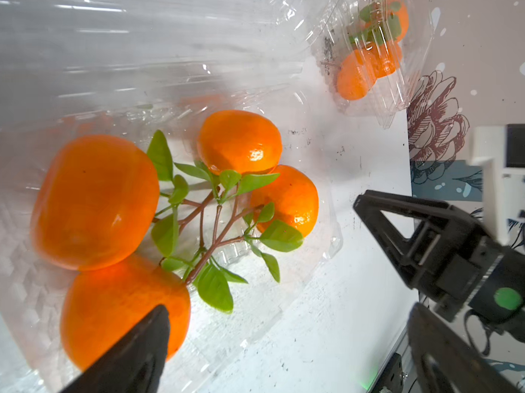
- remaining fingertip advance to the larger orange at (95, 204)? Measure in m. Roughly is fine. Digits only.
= 0.03
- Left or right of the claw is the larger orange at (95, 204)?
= left
